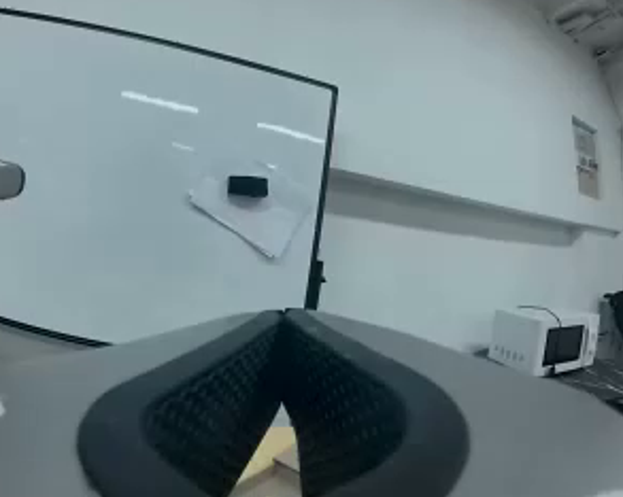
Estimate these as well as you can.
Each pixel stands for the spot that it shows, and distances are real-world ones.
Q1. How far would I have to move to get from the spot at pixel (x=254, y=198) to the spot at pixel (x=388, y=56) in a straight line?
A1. 99.0 centimetres

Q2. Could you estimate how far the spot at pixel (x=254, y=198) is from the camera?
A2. 92.0 centimetres

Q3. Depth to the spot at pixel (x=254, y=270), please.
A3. 93.6 centimetres

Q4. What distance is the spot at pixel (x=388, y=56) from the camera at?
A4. 129.9 centimetres

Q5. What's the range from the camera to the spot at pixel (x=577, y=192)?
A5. 194.0 centimetres

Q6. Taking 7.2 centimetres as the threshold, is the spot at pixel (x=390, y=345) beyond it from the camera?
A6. yes

